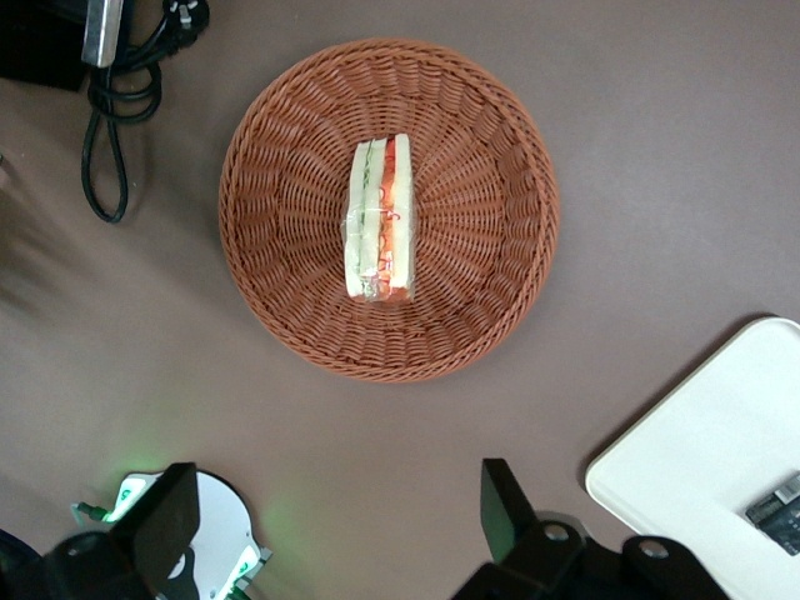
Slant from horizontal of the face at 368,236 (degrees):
43
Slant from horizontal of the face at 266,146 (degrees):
59
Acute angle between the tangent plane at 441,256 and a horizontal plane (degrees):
8
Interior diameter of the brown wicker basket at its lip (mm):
274
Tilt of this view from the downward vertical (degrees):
17
